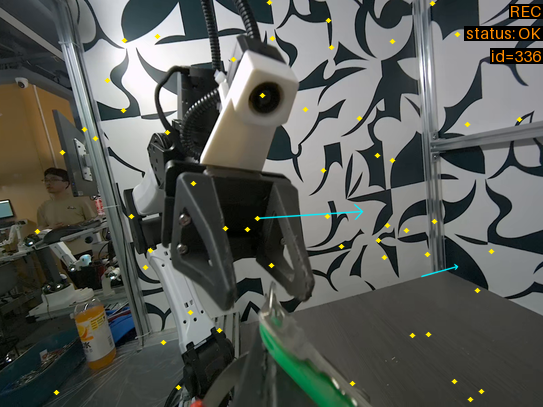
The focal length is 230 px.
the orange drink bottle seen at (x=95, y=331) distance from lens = 599 mm.
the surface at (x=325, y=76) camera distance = 728 mm.
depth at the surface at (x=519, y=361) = 445 mm.
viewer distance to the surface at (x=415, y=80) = 774 mm.
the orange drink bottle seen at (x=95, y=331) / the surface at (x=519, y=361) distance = 964 mm.
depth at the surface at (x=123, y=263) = 674 mm.
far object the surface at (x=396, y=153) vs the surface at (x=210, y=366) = The surface at (x=396, y=153).
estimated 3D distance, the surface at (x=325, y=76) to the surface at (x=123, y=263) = 821 mm.
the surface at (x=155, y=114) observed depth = 669 mm.
